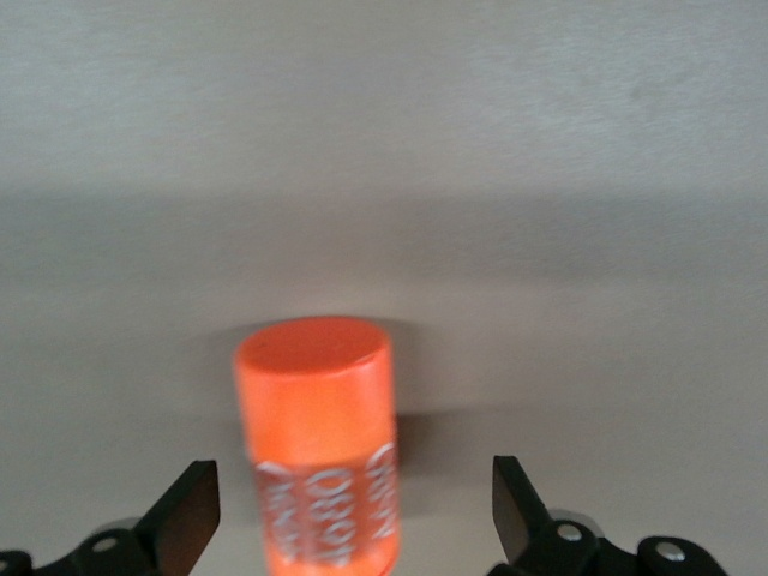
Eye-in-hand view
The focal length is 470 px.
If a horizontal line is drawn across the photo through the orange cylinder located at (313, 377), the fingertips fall below it.
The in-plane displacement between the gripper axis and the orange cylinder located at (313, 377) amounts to 10 millimeters left and 43 millimeters up.
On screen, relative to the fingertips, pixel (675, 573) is lower.
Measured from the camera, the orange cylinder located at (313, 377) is 126 millimeters away.
